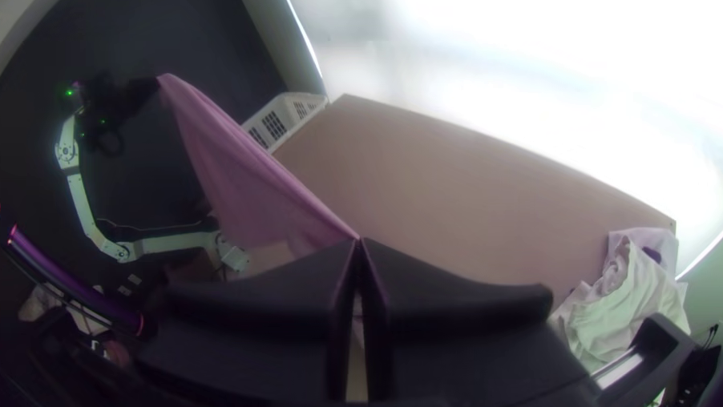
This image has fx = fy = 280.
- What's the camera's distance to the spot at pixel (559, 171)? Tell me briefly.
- Approximately 53.4 centimetres.
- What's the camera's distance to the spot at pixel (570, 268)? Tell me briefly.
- Approximately 41.2 centimetres.
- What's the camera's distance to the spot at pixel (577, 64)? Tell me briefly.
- Approximately 43.6 centimetres.
